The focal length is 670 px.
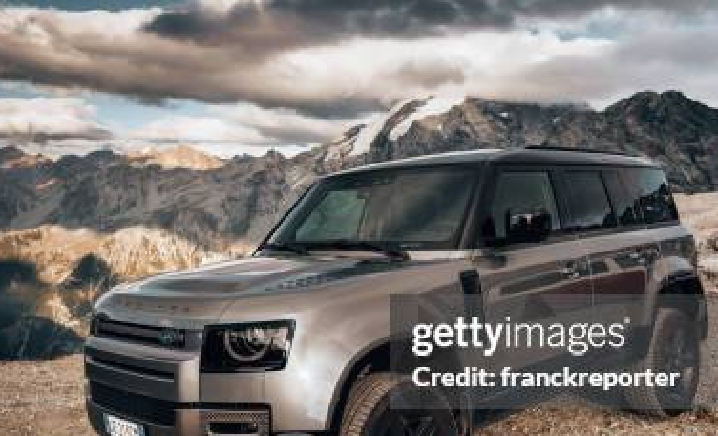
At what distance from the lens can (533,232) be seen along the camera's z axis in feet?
16.6

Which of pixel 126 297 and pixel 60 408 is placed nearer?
pixel 126 297

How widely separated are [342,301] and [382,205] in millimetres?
1619

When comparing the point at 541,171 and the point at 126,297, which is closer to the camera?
the point at 126,297

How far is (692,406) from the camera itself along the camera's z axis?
726cm

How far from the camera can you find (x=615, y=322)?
6294 millimetres

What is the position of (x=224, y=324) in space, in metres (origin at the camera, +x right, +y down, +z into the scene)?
(-0.79, 0.62, 3.85)

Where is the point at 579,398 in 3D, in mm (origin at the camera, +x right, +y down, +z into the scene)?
(2346, 1948, 7493)

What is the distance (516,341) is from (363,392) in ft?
5.07

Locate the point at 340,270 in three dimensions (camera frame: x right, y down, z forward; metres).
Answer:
(-0.13, 0.36, 4.51)

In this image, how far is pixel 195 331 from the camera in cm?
389

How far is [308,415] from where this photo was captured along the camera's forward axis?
3769mm

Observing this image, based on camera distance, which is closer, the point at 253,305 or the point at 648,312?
the point at 253,305

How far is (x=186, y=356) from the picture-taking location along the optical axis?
3857mm

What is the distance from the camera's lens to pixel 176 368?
3855mm

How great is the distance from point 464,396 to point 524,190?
1.79 m

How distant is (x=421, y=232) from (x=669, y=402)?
141 inches

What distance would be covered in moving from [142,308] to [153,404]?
639 mm

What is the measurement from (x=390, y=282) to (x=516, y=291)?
125cm

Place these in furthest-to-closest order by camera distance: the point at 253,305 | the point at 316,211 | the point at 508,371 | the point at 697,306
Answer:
the point at 697,306 > the point at 316,211 > the point at 508,371 > the point at 253,305

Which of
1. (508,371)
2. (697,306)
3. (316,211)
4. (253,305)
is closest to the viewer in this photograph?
(253,305)

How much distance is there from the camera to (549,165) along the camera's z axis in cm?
598

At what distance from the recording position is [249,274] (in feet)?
14.8
